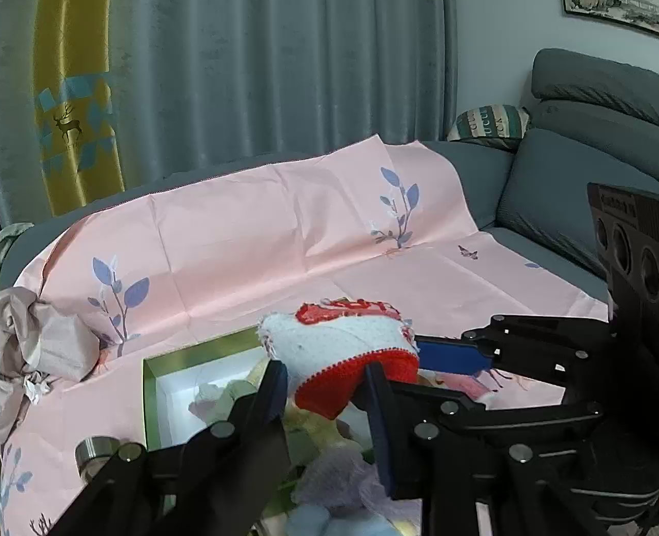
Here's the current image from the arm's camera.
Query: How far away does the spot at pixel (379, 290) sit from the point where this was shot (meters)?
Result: 0.538 meters
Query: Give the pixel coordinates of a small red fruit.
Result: small red fruit not found
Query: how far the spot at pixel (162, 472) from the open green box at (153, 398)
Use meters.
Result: 0.291 meters
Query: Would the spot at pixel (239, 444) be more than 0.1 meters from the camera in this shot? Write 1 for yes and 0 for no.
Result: 0
